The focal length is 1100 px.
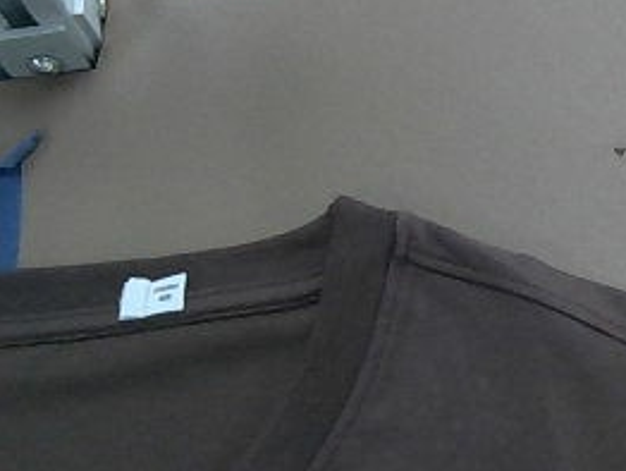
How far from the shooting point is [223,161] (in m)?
0.341

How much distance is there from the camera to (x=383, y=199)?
12.81 inches

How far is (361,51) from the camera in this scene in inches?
13.69

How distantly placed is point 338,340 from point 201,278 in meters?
0.045

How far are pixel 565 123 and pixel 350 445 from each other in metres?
0.114

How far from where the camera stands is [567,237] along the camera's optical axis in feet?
1.008

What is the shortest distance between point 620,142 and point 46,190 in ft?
0.569

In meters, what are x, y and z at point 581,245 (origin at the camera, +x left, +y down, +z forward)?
(-0.076, 0.003, 0.306)

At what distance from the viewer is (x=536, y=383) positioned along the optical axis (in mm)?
291

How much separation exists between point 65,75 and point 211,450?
0.442ft

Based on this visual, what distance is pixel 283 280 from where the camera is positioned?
1.047 ft

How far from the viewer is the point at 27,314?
332mm

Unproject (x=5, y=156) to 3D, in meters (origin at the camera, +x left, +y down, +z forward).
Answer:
(0.093, -0.024, 0.355)

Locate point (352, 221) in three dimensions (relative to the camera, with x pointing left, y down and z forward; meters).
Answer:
(-0.012, -0.004, 0.320)

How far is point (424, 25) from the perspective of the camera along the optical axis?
347 millimetres

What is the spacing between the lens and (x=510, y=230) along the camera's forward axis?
0.312 m

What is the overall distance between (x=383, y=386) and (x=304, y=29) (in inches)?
4.80
